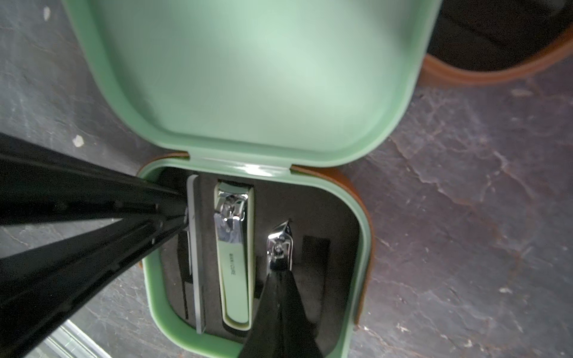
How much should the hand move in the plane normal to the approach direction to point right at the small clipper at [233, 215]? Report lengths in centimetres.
2.3 to the left and 3.1 up

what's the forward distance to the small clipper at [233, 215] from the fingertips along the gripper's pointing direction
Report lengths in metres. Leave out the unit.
0.011

